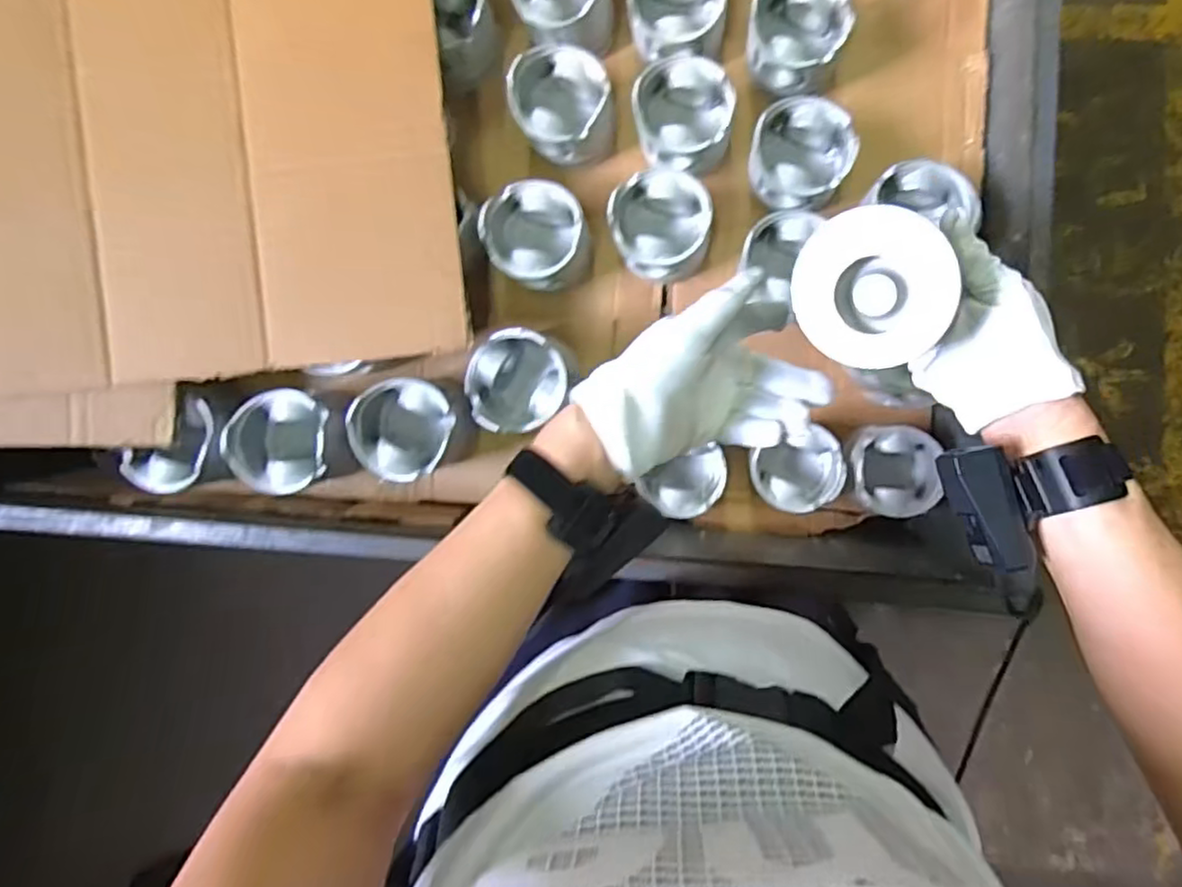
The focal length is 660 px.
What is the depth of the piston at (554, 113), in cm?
65.2
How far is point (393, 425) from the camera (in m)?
0.612
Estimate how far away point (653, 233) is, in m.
0.608
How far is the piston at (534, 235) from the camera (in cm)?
65.0
